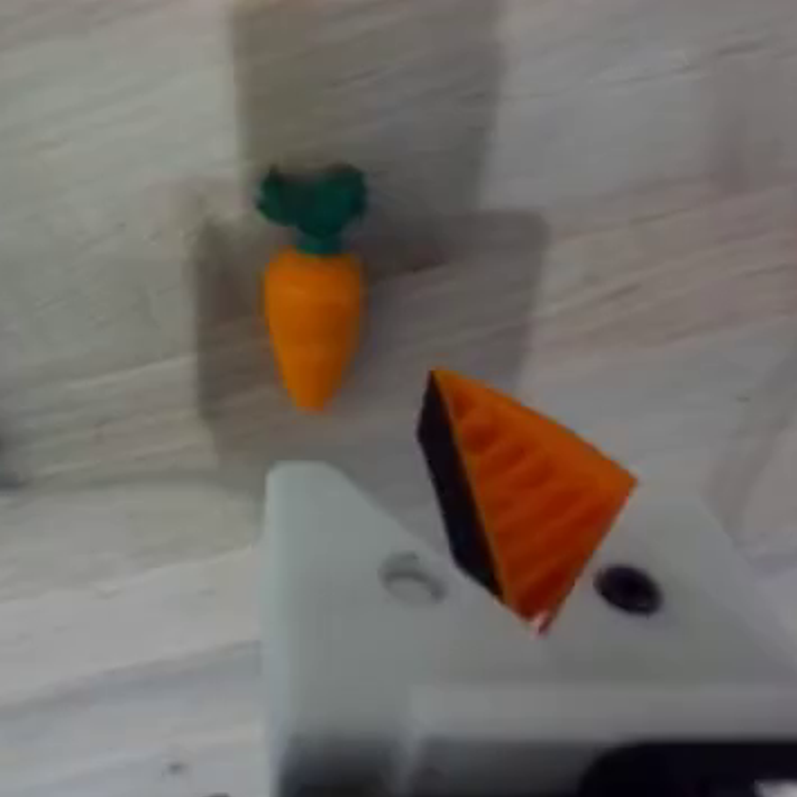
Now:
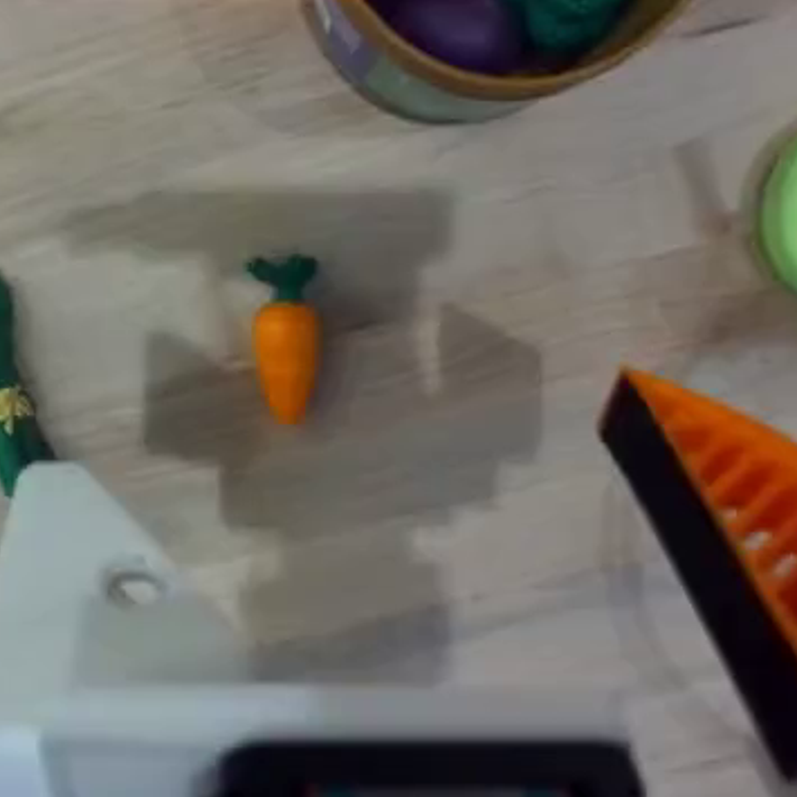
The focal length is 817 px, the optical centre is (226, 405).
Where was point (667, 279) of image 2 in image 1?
out of view
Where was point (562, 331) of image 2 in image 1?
[711, 272]
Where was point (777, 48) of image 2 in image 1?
out of view
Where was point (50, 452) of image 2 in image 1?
out of view
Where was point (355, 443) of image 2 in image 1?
[397, 422]
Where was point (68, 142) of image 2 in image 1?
out of view
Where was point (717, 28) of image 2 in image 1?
out of view
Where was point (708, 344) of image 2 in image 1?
out of view
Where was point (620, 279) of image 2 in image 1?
out of view
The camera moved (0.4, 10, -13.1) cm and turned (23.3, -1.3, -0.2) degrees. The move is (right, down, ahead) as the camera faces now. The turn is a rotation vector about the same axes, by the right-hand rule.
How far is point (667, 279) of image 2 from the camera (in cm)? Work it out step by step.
Same point in image 1: out of view, so can't triangulate
Depth ≈ 38.6 cm
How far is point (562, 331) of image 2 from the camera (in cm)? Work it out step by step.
Same point in image 1: (711, 272)
Lens distortion: small
Corrected for the turn = (711, 272) rotated by (-23.3, 1.3, 0.2) degrees = (745, 612)
Shift in y = 612 - 331 = 281 px
Pixels from centre = 612 - 405 = 207 px
Depth = (focal length × move down - pixels from centre × move ahead) / shift = (817 × 10 - 207 × (-13.1)) / 281 = (8170 - (-2711.7)) / 281 = 10881.7 / 281 = 38.7 cm
